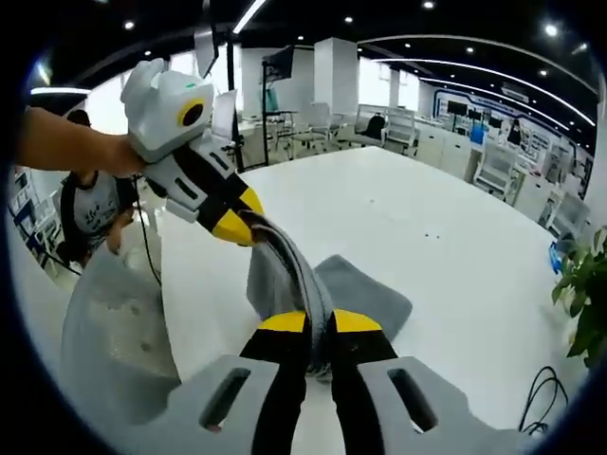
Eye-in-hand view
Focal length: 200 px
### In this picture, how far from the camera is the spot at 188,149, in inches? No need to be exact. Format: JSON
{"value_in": 7}

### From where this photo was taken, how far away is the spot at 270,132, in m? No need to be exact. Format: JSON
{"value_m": 2.31}

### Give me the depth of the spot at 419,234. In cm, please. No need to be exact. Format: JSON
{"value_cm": 46}

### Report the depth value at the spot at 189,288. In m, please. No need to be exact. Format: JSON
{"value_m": 0.33}

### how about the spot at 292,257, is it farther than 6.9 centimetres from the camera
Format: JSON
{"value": true}

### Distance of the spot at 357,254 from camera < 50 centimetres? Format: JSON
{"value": true}

